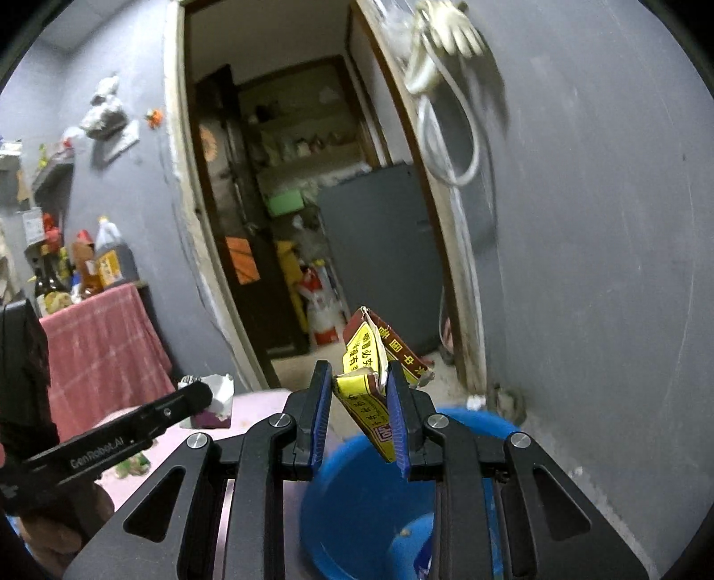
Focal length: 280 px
- Along the viewing direction, how far away is the chopstick wrapper at pixel (221, 393)?
- 16.7 cm
- Camera-to-blue bucket at pixel (357, 491) range?
- 31.6 cm
- I want to know how far point (480, 326) is from the camera.
- 79.1 cm
- Could you estimate how far point (440, 308) is from the camera?
- 116.7 cm
- What distance is point (518, 290) from the camera at?
- 67.1 cm
